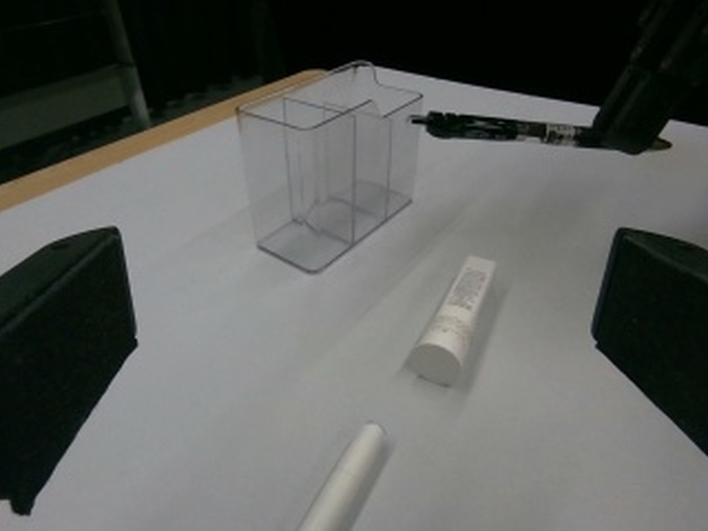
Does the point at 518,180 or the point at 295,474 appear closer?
the point at 295,474

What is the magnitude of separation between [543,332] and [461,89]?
42.2cm

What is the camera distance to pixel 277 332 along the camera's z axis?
279 mm

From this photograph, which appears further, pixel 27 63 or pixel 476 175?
pixel 27 63

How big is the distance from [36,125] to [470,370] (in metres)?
1.807

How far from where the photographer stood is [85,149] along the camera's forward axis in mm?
2024

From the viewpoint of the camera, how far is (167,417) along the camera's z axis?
0.764 ft

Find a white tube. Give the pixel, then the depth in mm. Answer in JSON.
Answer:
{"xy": [454, 317], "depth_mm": 255}

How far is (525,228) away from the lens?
36.1cm

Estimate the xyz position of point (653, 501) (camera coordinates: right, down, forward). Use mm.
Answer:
(123, 97, 202)

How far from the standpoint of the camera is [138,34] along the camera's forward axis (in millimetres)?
2155

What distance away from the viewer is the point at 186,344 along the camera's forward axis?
272mm

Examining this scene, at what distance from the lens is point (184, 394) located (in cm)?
24.4

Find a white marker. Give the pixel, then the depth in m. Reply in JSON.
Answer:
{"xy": [348, 483], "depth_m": 0.197}

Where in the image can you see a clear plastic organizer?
(330, 160)

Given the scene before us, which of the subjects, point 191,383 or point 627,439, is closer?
point 627,439

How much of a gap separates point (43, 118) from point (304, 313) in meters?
1.718

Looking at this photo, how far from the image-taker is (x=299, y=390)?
0.247 m

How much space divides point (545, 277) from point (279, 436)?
0.197 metres

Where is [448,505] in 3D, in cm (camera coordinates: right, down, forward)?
(3.9, 9.9, 20.0)
